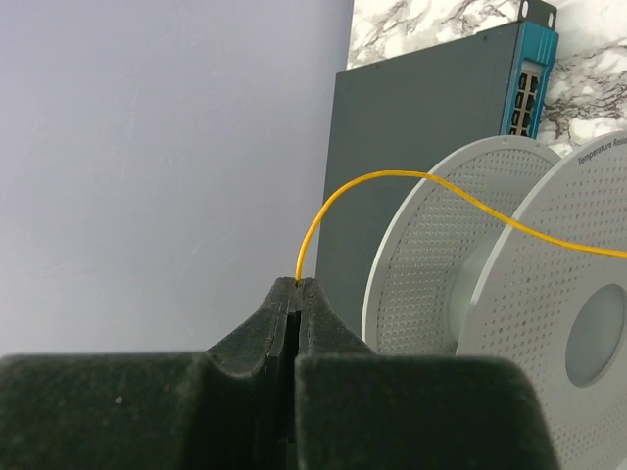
lens-to-surface at (218, 80) distance: 56.3 cm.
depth reading for the surface at (318, 56): 62.0 cm.
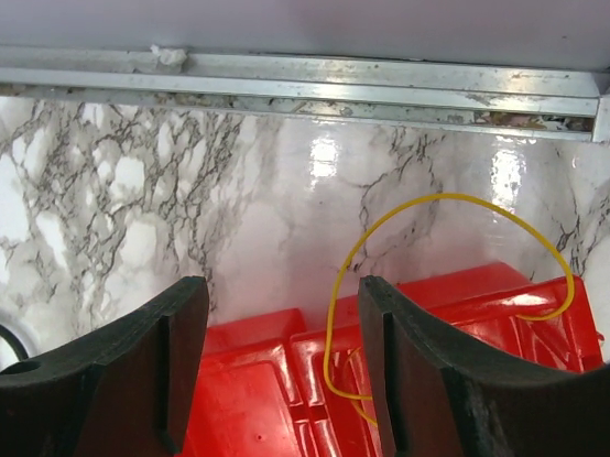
lens-to-surface at (283, 22) distance: 22.1 cm.
depth reading for the surface at (250, 245): 26.5 cm.
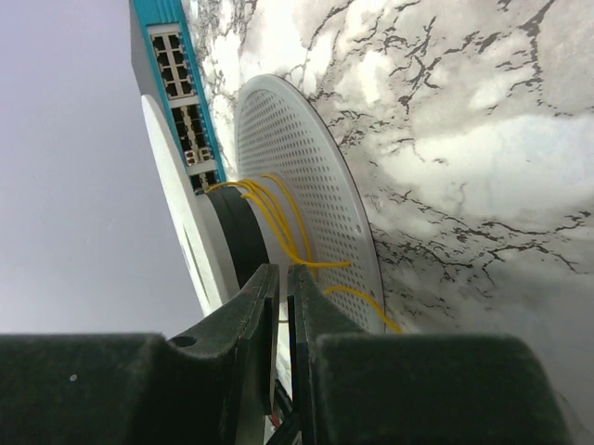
lens-to-surface at (393, 327) distance: 15.6 cm.
depth reading for the surface at (369, 238): 15.3 cm.
